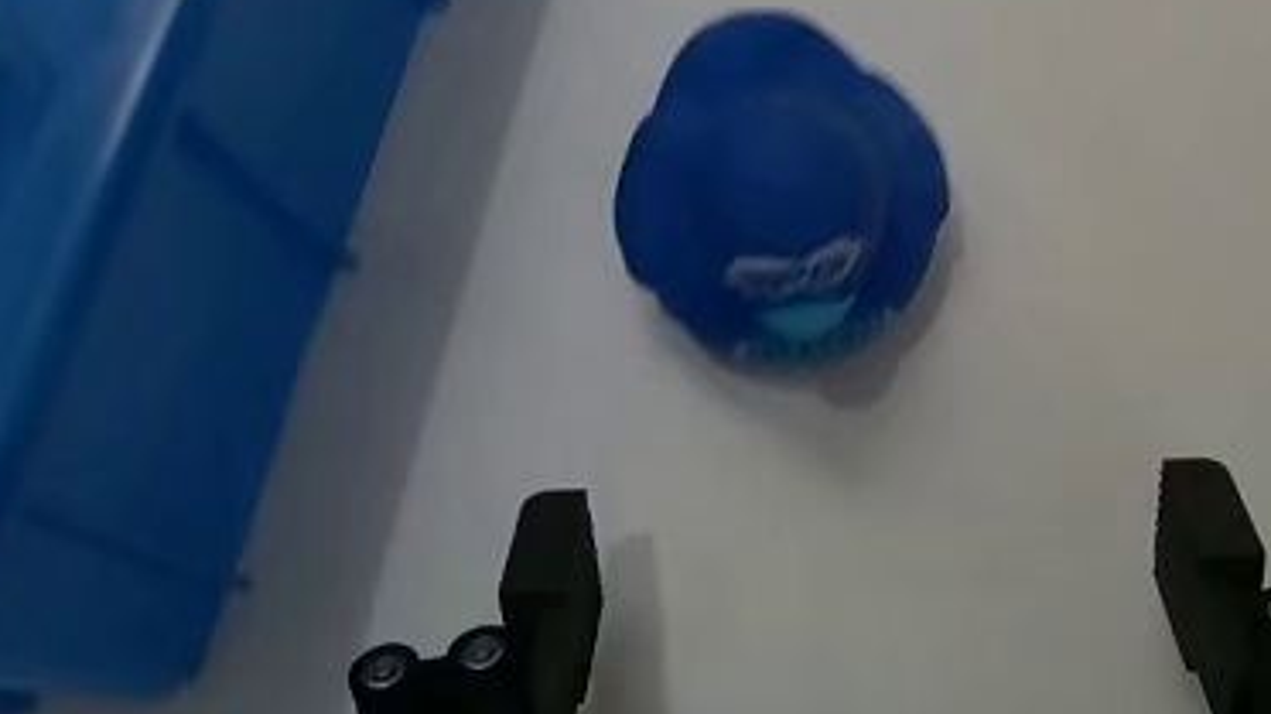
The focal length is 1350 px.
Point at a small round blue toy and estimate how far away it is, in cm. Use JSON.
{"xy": [780, 203], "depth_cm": 16.6}
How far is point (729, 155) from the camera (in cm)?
17.0
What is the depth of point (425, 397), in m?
0.20
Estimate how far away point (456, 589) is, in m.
0.19
